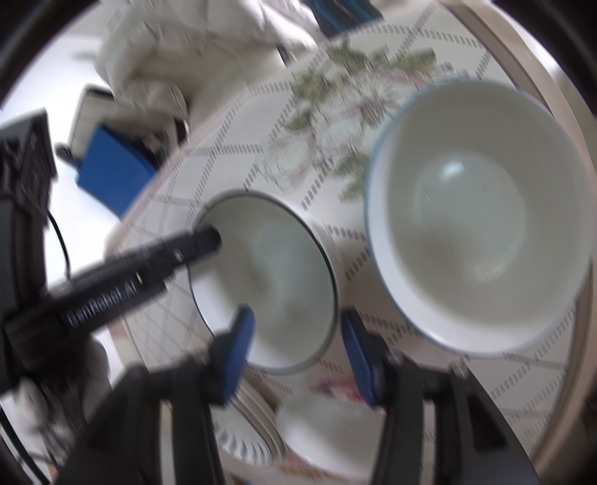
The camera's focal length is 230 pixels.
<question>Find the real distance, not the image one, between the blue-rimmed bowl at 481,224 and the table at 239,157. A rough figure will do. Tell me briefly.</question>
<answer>approx 196 mm</answer>
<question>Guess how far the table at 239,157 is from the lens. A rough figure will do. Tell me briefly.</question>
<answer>188 mm from the camera.</answer>
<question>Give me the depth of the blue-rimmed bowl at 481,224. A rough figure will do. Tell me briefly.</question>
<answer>It's 108 mm away.</answer>
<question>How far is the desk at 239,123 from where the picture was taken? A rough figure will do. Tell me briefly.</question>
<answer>Somewhere near 181 mm.</answer>
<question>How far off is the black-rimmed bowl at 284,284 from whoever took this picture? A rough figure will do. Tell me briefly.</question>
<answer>164 mm.</answer>
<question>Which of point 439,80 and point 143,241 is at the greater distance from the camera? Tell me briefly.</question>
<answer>Point 143,241 is more distant.</answer>
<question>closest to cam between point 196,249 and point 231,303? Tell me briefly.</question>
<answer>Point 196,249 is nearer the lens.</answer>
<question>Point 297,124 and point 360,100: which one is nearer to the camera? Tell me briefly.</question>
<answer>Looks like point 360,100.</answer>
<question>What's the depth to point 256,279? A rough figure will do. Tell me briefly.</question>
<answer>The camera is 168 mm from point 256,279.</answer>
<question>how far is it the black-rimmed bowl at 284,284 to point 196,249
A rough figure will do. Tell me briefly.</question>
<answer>They're about 66 mm apart.</answer>
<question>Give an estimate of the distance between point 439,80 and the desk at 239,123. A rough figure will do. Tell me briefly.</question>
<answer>Straight line: 169 mm.</answer>
